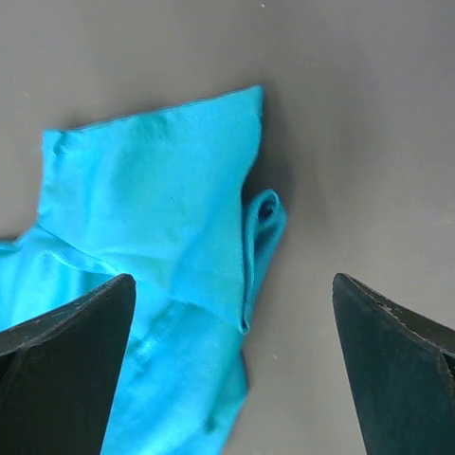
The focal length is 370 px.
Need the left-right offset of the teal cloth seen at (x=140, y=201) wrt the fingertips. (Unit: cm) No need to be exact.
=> Approximately 6 centimeters to the left.
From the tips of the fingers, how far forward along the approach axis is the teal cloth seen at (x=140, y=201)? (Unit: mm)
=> 76 millimeters forward.
